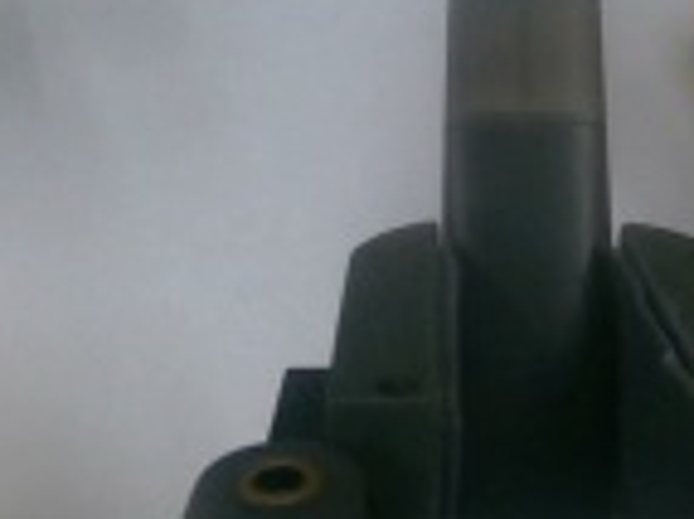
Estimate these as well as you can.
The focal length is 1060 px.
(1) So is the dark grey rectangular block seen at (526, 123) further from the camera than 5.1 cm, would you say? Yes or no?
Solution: yes
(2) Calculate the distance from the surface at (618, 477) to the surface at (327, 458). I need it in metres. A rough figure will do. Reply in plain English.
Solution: The distance from the surface at (618, 477) to the surface at (327, 458) is 0.03 m.
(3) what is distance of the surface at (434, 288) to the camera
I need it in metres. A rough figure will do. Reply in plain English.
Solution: Looking through the camera, the surface at (434, 288) is about 0.09 m away.
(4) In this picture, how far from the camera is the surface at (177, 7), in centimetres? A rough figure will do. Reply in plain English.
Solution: The camera is separated from the surface at (177, 7) by 40 cm.
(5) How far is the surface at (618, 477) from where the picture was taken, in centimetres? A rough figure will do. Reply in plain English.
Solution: From the lens, the surface at (618, 477) is about 9 cm away.
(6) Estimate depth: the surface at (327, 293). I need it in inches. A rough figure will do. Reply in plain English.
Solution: The depth of the surface at (327, 293) is 13 in.
